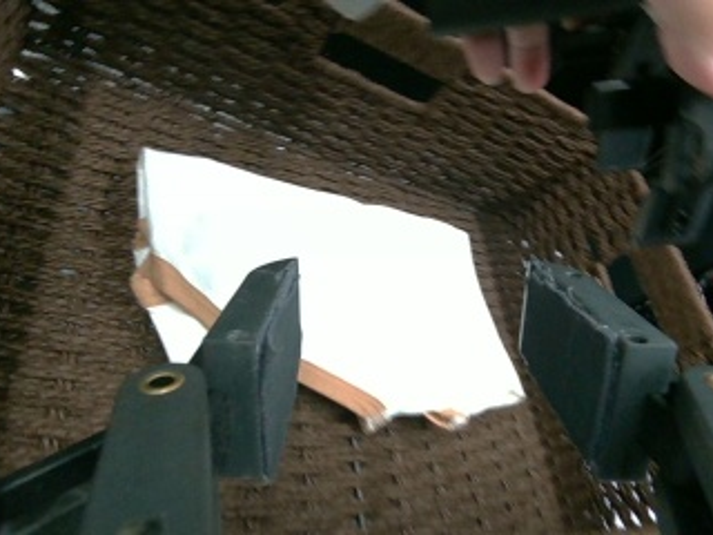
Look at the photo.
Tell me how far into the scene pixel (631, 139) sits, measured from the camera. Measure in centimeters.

around 18.7cm

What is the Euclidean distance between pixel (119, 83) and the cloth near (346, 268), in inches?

around 6.6in

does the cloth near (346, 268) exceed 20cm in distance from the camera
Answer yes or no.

yes

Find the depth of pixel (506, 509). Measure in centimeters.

around 27.3cm

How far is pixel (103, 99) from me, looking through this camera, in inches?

around 10.6in

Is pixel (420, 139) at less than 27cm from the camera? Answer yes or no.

no

